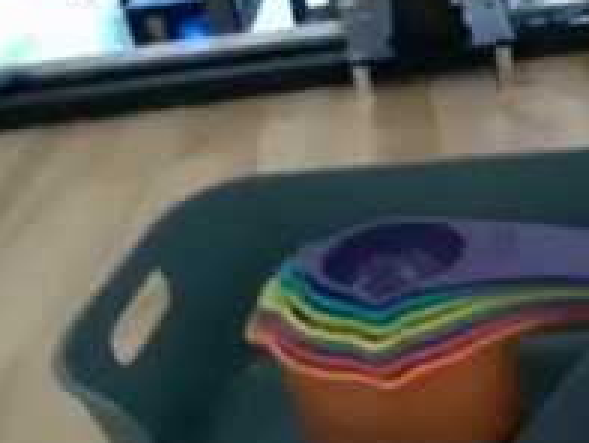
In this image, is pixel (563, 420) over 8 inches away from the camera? No
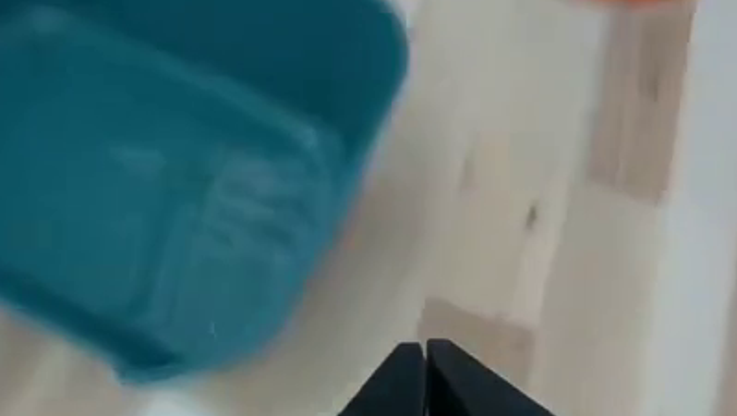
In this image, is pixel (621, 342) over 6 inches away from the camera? Yes
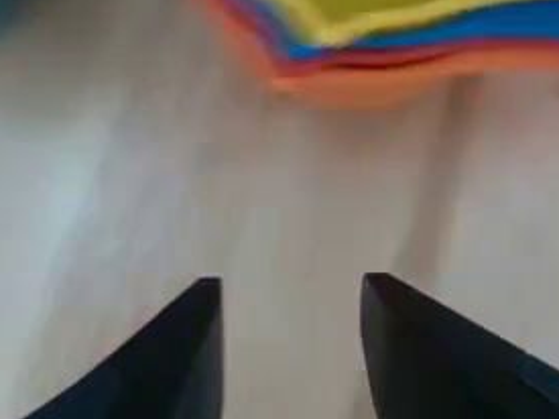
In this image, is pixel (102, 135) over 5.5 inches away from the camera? Yes
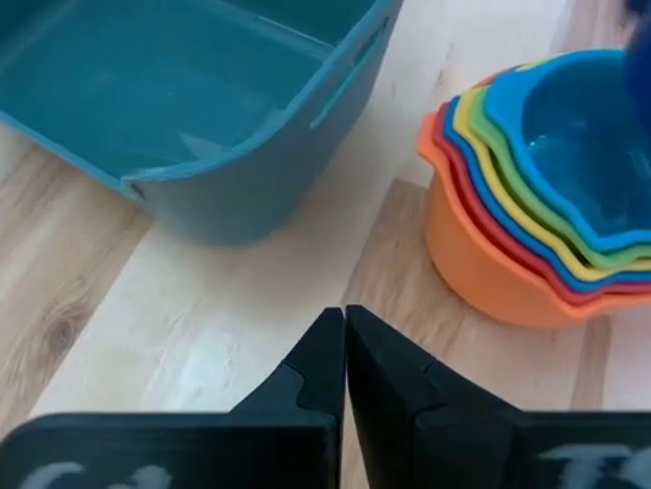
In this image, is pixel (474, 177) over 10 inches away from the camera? No
